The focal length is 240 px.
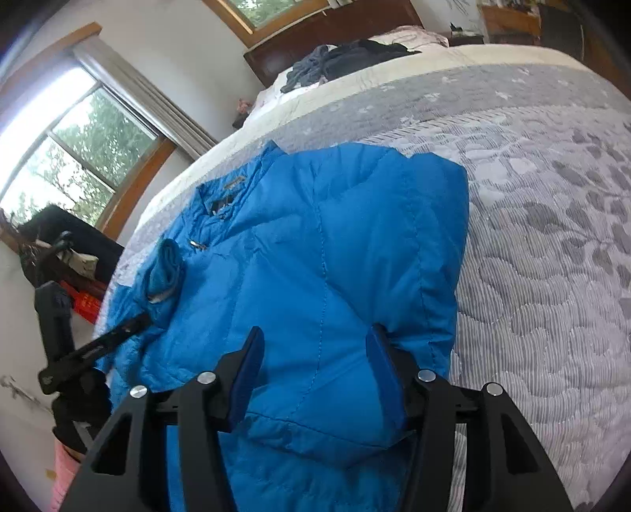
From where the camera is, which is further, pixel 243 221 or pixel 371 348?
pixel 243 221

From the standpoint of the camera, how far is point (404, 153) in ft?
0.62

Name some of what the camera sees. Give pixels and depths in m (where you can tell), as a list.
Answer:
- grey quilted bed (532, 236)
- jacket (355, 256): 0.122 m

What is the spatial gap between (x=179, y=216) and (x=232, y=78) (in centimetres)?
292.9

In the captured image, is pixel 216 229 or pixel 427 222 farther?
pixel 216 229

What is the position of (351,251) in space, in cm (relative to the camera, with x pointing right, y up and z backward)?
(1.8, 0.9, -12.4)

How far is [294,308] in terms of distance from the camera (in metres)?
0.14

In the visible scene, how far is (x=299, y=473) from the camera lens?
0.314 feet

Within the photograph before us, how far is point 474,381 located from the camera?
9.5cm

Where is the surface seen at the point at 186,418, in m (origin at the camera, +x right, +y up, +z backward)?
(-0.038, -0.044, -0.054)

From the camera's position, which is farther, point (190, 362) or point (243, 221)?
point (243, 221)

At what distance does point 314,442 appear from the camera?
0.317 ft

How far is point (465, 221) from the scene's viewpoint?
0.333ft

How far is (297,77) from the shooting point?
5.344 feet

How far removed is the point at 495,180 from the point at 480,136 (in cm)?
5.9

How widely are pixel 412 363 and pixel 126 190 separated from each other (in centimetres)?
209.0

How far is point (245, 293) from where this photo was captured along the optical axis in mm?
160

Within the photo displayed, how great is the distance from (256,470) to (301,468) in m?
0.03
